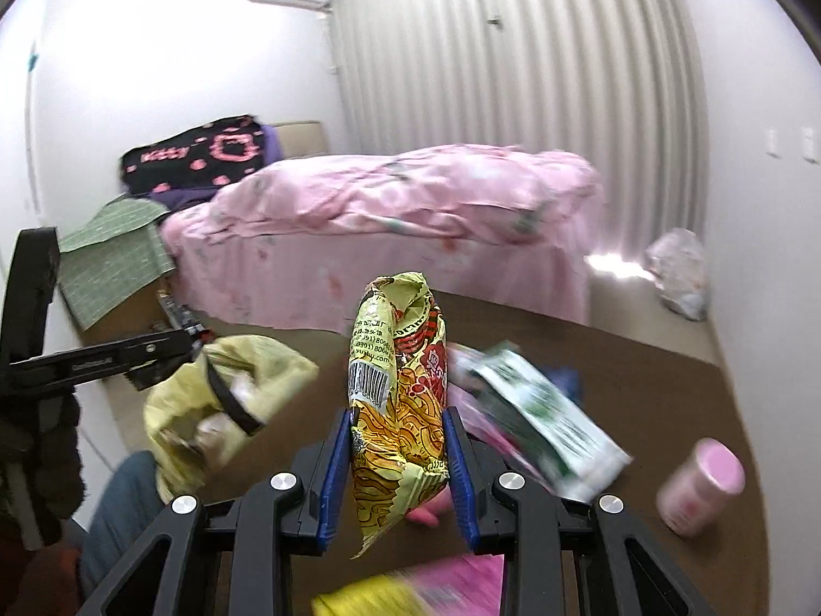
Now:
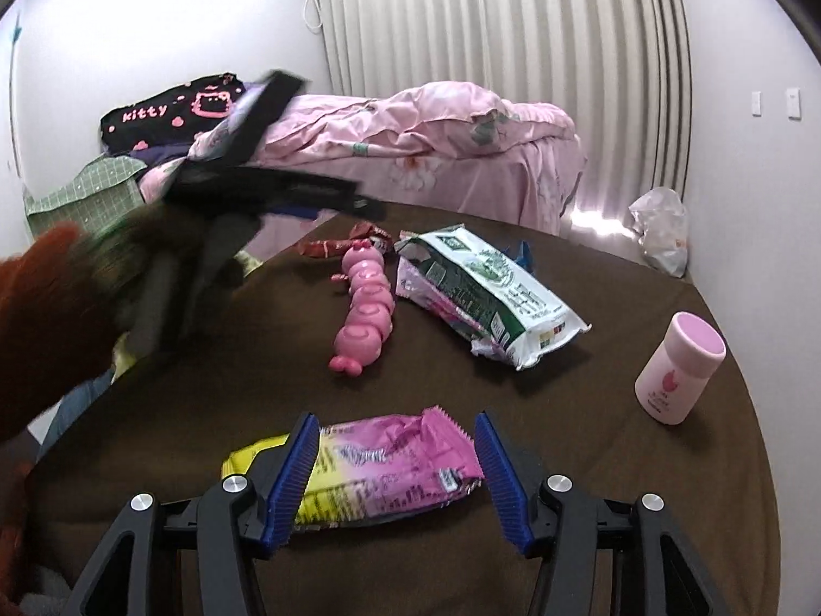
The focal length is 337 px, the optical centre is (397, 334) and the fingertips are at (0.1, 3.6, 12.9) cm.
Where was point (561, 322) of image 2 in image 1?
[603, 456]
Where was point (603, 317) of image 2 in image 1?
[636, 430]
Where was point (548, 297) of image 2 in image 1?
[592, 430]
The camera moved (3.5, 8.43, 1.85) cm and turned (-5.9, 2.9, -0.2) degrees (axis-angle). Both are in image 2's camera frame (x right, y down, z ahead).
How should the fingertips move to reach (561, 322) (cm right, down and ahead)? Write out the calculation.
Match in image 1: (603, 456)
Lens distortion: too large to triangulate
Estimated depth ~ 22.3 cm
Right of the camera ~ 11.9 cm
Down from the camera ~ -0.9 cm
Offset = (right, down, depth) - fingertips = (11.9, -0.9, 22.3) - (0.1, 3.6, 12.9) = (11.8, -4.5, 9.4) cm
Would the fingertips close on that exact spot? no
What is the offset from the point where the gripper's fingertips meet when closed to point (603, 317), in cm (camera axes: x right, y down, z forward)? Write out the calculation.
Match in image 1: (636, 430)
Lens distortion: too large to triangulate
Estimated depth ~ 27.6 cm
Right of the camera ~ 19.6 cm
Down from the camera ~ -1.6 cm
Offset = (right, down, depth) - fingertips = (19.6, -1.6, 27.6) - (0.1, 3.6, 12.9) = (19.5, -5.2, 14.7) cm
Would the fingertips close on that exact spot? no
